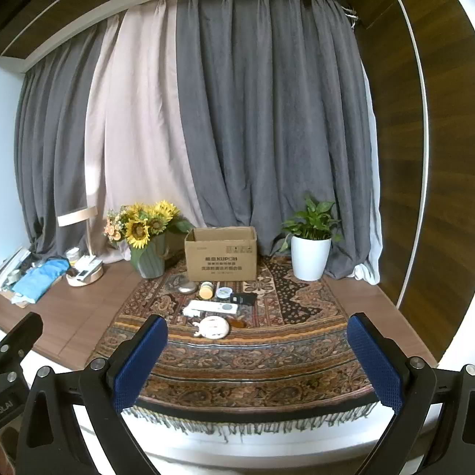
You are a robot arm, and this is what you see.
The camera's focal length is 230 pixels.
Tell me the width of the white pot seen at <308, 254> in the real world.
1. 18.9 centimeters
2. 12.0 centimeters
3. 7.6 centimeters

2. 12.0 centimeters

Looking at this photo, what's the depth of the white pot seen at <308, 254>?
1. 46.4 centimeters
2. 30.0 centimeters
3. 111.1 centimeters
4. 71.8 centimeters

4. 71.8 centimeters

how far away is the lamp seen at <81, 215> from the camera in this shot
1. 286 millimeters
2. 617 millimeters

2. 617 millimeters

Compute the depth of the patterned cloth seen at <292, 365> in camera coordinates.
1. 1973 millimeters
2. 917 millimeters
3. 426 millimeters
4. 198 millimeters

3. 426 millimeters

